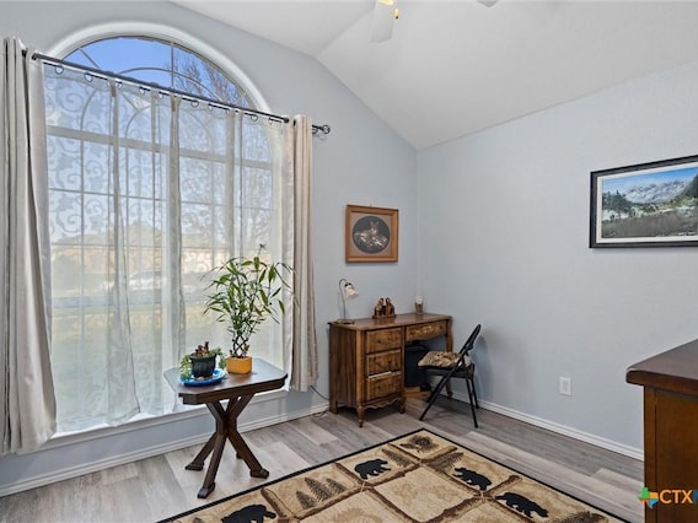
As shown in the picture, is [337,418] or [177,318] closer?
[177,318]

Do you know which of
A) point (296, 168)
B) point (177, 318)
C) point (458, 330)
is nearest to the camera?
point (177, 318)

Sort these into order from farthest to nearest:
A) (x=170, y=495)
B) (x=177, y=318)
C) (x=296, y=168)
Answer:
(x=296, y=168) > (x=177, y=318) > (x=170, y=495)

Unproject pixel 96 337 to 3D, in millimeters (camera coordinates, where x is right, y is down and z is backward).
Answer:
(-1461, 437, -2301)

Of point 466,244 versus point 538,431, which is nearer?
point 538,431

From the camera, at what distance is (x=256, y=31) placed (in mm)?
2963

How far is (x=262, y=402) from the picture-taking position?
3012 millimetres

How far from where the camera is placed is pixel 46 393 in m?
2.12

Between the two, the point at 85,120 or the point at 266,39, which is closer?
the point at 85,120

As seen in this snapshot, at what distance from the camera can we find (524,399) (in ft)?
10.1

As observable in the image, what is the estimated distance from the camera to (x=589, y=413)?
271 centimetres

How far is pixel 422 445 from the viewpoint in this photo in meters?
2.67

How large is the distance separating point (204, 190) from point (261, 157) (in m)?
0.51

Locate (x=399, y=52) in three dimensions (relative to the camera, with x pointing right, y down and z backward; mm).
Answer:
(383, -1575, -2988)

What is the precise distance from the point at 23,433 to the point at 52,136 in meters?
1.56

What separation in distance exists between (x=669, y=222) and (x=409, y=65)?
6.71 ft

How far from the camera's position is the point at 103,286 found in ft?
7.59

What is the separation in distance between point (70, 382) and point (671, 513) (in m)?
2.65

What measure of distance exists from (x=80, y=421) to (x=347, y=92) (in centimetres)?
309

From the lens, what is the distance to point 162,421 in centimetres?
258

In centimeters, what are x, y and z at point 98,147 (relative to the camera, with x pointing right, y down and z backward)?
(-144, -65, -229)

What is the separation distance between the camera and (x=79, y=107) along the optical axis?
2.24m

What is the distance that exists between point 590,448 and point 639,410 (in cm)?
41
